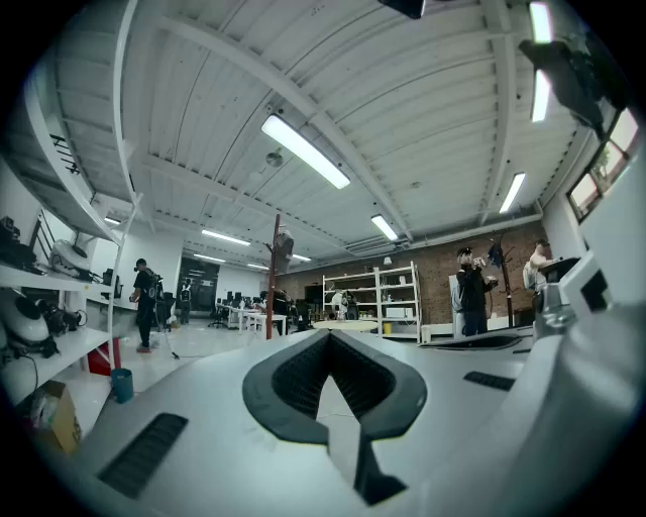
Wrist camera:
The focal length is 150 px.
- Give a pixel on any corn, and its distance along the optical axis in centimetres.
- no corn visible
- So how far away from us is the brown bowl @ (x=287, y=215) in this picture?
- no brown bowl visible
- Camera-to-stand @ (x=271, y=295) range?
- 75cm
